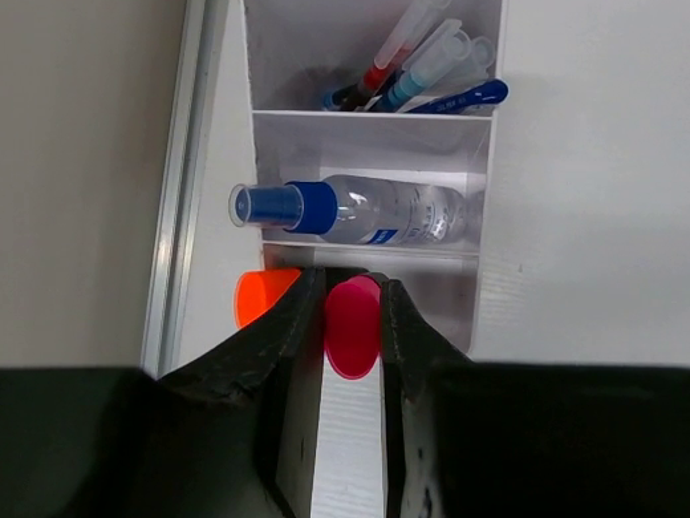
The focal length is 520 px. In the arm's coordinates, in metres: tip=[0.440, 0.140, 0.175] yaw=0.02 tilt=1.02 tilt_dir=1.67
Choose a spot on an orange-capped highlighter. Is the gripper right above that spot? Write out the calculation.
Orange-capped highlighter: pixel (260, 290)
Spot straight below the gripper: (396, 292)
Error right in the image: about -0.046 m
Error up in the image: about -0.001 m
Image right, in the arm's axes = (cos(yaw), sin(yaw)) = (cos(0.02), sin(0.02)) = (1.000, 0.020)
Image up, in the arm's axes = (-sin(yaw), cos(yaw)) = (-0.020, 1.000)
Move = error right * image right + error up * image up = -0.046 * (1.000, 0.020) + (-0.001) * (-0.020, 1.000) = (-0.046, -0.002) m
New position = tip + move = (0.440, 0.140) + (-0.046, -0.002) = (0.394, 0.138) m
Length of the move = sqrt((-0.046)^2 + (-0.002)^2) = 0.046 m
Lined up (within 0.02 m)? 0.046 >= 0.02, so no
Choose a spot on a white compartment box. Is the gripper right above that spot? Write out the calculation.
White compartment box: pixel (319, 21)
Spot straight below the gripper: (396, 292)
Error right in the image: about -0.025 m
Error up in the image: about 0.111 m
Image right, in the arm's axes = (cos(yaw), sin(yaw)) = (cos(0.02), sin(0.02)) = (1.000, 0.020)
Image up, in the arm's axes = (-sin(yaw), cos(yaw)) = (-0.020, 1.000)
Move = error right * image right + error up * image up = -0.025 * (1.000, 0.020) + 0.111 * (-0.020, 1.000) = (-0.027, 0.111) m
New position = tip + move = (0.440, 0.140) + (-0.027, 0.111) = (0.413, 0.251) m
Length of the move = sqrt((-0.027)^2 + 0.111^2) = 0.114 m
Lined up (within 0.02 m)? 0.114 >= 0.02, so no
